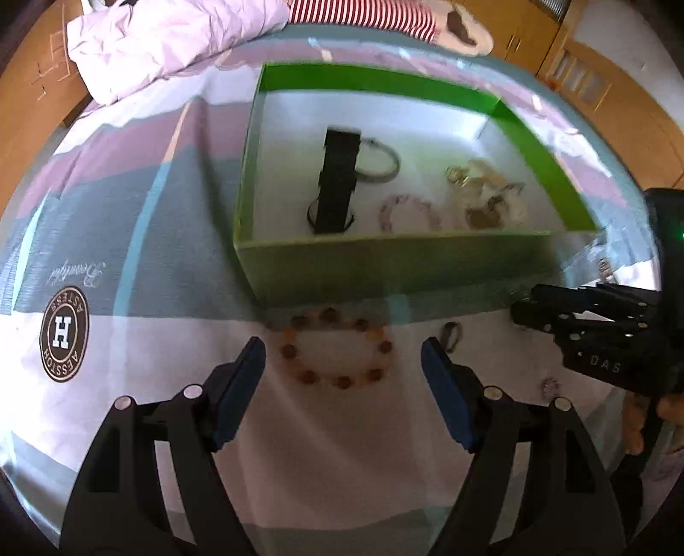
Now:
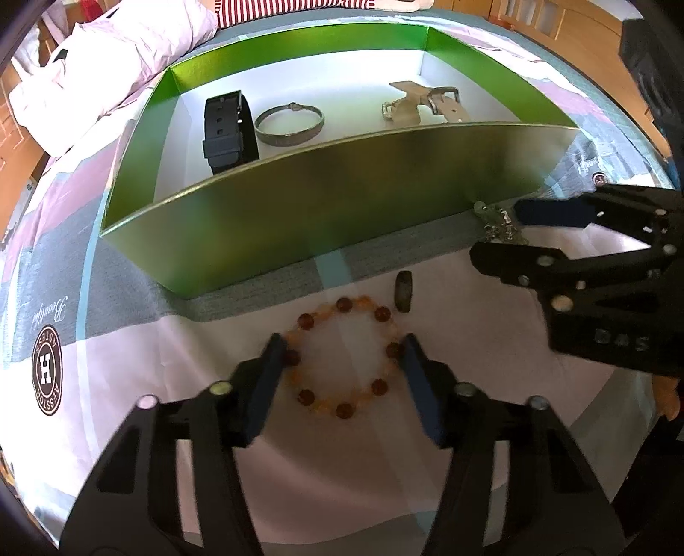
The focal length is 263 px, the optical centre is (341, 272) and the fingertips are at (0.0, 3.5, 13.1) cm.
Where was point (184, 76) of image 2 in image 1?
[274, 79]
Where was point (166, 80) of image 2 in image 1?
[261, 81]
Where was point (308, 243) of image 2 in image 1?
[384, 287]
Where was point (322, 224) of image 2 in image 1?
[397, 276]
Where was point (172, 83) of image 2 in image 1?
[263, 83]
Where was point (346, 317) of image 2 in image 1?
[404, 349]
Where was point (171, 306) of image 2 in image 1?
[253, 312]
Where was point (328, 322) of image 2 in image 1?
[391, 351]
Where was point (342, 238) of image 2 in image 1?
[408, 285]
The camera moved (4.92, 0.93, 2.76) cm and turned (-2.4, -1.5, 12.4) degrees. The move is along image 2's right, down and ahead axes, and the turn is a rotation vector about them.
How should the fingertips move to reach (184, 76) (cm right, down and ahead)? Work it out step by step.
In image 1: (274, 79)
Lens distortion: too large to triangulate
Depth ≈ 15.7 cm
Right of the camera ≈ -14.4 cm
Down from the camera ≈ -17.9 cm
Offset = (right, down, depth) - fingertips = (-14.4, -17.9, 15.7) - (0.0, 3.5, 13.1) = (-14.4, -21.4, 2.6) cm
Would closing now pinch that exact spot? no
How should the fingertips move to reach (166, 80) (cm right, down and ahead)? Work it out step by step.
In image 1: (261, 81)
Lens distortion: too large to triangulate
Depth ≈ 13.8 cm
Right of the camera ≈ -14.7 cm
Down from the camera ≈ -16.1 cm
Offset = (right, down, depth) - fingertips = (-14.7, -16.1, 13.8) - (0.0, 3.5, 13.1) = (-14.7, -19.6, 0.7) cm
Would closing now pinch that exact spot? no
